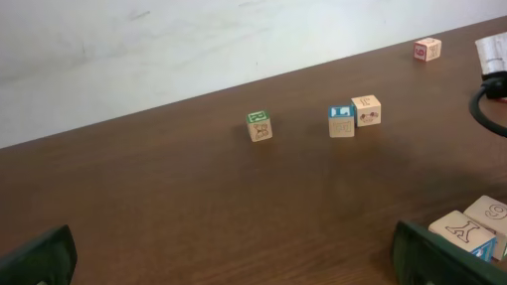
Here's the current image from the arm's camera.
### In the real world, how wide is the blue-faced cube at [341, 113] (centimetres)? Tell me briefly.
Around 3.0 cm across.

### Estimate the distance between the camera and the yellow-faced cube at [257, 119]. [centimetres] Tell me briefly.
44.5 cm from the camera.

